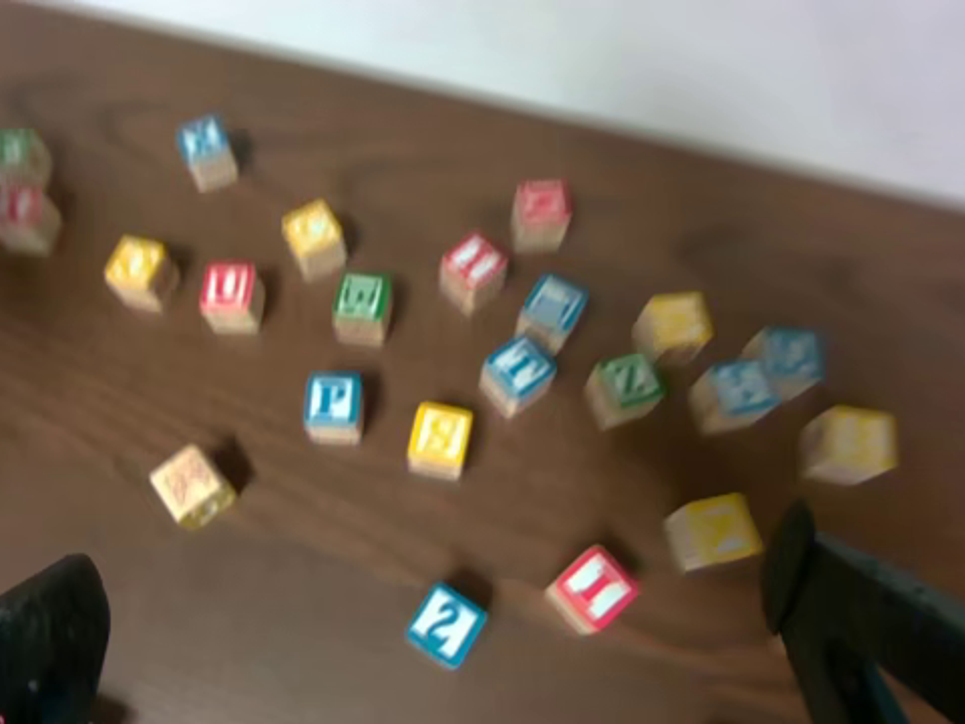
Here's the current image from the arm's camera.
<question>Could you tell me how far to the left or right the yellow-faced cube near <851, 435> is from the fingers, in cm? Leave out the unit. Positive means right.</question>
<answer>23.0</answer>
<question>fingertips to the yellow-faced cube near <851, 435>, forward component along the gripper's pointing direction only, in cm? Leave out the unit.</question>
<answer>23.1</answer>
<question>Identify whether the block near <449, 622> is left or right of the gripper in the image.</question>
<answer>right</answer>
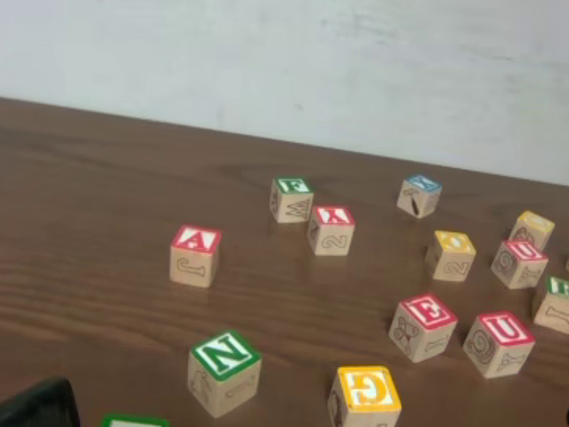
<question>Could you tell me how far to the left or right the pale block near <422, 327> is from the fingers, in cm? Leave out the unit. Positive means right.</question>
<answer>6.5</answer>
<question>fingertips to the pale block near <422, 327>, forward component along the gripper's pointing direction only, in cm? Leave out the unit.</question>
<answer>19.5</answer>
<question>Identify whether the cube near <224, 360> is left or right of the gripper in the image.</question>
<answer>left</answer>
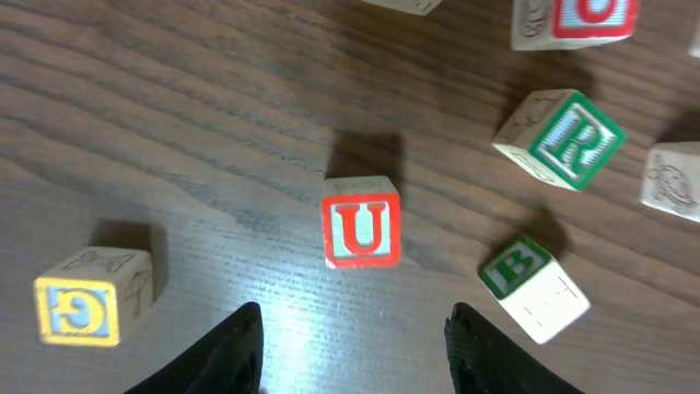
<question>Could you tell me how far to the left or right the pale block near <672, 171> is from the fingers, in cm? Leave out the unit. Count right as positive.</question>
<answer>14.1</answer>
<question>fingertips to the cube near <361, 203>, forward component along the gripper's pointing direction only, in cm? Leave out the unit.</question>
<answer>4.8</answer>
